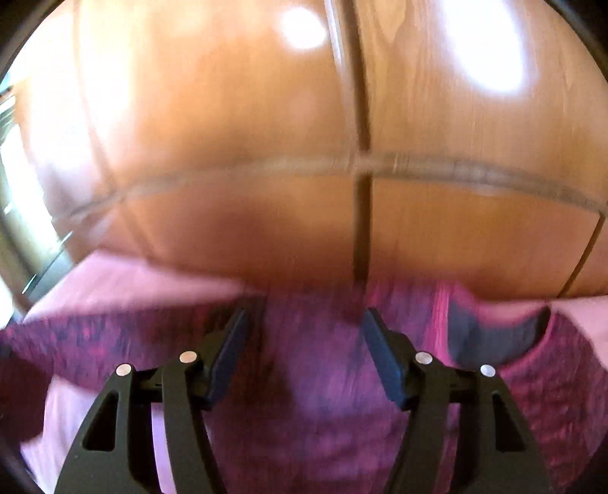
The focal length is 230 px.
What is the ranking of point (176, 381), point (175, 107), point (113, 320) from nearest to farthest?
point (176, 381) < point (175, 107) < point (113, 320)

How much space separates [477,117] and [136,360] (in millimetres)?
472

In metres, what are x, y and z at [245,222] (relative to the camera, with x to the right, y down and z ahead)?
(-0.075, -0.045, 0.307)

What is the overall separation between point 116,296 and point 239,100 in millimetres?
390

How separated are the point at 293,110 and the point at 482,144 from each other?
0.19 meters

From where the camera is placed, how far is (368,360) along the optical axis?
20.0 centimetres

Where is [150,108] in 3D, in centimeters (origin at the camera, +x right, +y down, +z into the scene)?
(-18.9, -18.5, 20.5)

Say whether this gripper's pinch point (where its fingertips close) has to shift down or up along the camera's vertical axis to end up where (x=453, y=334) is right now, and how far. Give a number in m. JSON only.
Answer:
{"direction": "down", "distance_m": 0.045}

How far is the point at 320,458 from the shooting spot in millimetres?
135

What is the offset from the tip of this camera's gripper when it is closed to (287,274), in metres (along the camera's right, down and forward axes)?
(-0.021, -0.009, 0.221)

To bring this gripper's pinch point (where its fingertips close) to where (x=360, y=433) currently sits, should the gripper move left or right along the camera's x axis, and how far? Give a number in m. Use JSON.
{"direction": "right", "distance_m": 0.047}

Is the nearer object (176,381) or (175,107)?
(176,381)

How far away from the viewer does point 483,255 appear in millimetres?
244

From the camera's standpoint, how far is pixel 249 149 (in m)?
0.23

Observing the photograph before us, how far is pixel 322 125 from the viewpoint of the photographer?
0.20m

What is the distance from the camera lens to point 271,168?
0.808 ft

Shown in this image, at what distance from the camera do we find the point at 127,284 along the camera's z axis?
0.35 meters

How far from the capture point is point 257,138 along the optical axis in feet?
0.73

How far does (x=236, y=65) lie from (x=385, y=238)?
25.6 centimetres

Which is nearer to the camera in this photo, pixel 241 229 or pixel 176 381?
pixel 176 381

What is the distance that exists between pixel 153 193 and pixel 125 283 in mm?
191

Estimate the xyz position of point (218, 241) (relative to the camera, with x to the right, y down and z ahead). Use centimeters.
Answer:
(-12.5, -2.2, 34.1)

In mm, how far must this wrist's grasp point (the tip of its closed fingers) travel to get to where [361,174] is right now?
168

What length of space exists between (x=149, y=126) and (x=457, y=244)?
0.42 m

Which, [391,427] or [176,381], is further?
[391,427]

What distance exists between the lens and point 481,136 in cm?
15.5

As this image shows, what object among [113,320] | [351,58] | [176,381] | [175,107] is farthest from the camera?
[113,320]
